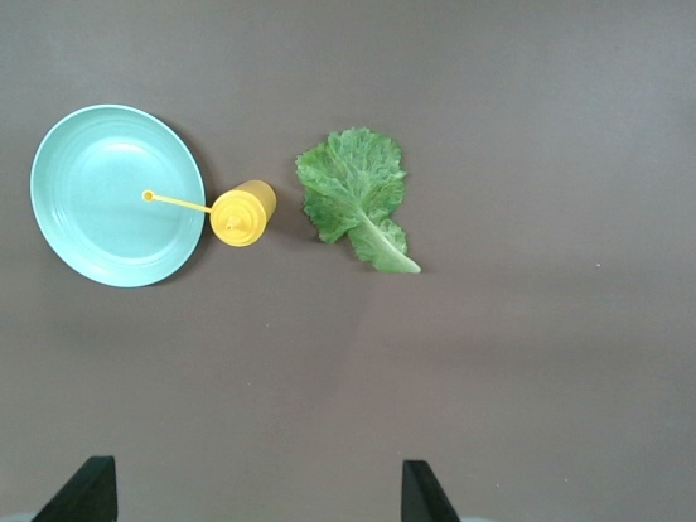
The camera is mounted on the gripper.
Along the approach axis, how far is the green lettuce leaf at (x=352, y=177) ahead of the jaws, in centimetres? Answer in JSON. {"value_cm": 37.2}
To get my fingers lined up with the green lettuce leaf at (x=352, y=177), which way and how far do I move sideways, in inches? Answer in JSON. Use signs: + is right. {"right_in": 2.9}
